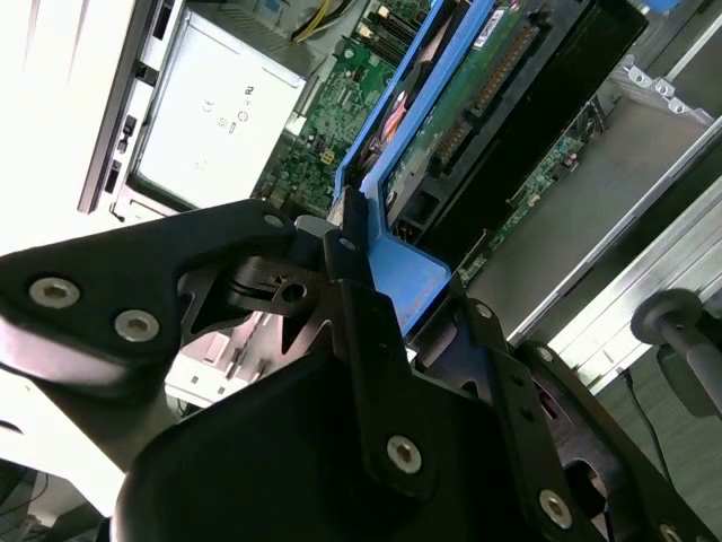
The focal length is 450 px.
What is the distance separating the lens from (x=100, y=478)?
63 mm

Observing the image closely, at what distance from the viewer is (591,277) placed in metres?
0.33

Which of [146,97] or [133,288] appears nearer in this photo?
[133,288]

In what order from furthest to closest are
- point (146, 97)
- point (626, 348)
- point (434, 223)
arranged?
point (626, 348) > point (146, 97) > point (434, 223)

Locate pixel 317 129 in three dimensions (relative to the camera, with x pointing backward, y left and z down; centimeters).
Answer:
(-43.1, 4.1, -13.4)

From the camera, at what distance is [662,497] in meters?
0.09

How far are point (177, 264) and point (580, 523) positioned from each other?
8.1 cm

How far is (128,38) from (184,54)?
0.101ft

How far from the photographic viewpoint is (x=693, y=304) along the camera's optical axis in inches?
20.98

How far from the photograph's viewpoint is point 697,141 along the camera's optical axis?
0.926ft

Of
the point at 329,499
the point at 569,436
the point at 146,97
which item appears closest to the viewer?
the point at 329,499

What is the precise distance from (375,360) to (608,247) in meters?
0.30

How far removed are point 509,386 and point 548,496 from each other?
2.4 cm

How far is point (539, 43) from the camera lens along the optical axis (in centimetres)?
10.8

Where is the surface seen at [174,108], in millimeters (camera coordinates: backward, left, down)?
(-287, 120, -103)

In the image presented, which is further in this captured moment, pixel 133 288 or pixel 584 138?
pixel 584 138

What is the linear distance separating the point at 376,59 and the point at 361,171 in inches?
9.61

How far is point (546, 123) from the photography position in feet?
0.38

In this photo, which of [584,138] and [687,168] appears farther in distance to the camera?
[584,138]

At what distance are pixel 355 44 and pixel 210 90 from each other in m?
0.17

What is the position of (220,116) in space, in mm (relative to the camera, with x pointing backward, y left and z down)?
(-289, 91, -98)

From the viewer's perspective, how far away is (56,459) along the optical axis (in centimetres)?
6.8

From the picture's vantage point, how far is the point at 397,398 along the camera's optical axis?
0.243 ft
